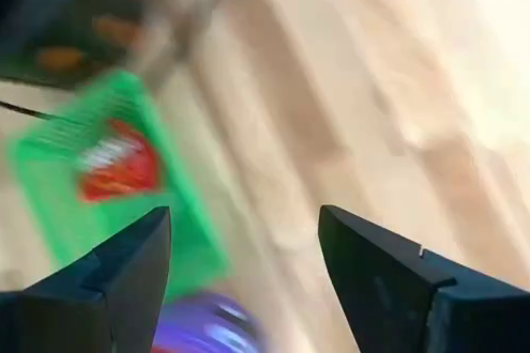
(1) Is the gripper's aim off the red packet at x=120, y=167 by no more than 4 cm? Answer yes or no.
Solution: no
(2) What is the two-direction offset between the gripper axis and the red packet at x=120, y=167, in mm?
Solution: left: 89 mm, then down: 47 mm
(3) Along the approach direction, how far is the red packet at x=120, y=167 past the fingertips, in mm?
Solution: 163 mm
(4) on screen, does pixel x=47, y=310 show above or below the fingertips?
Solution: below
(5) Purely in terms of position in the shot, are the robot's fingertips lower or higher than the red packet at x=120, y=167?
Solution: lower
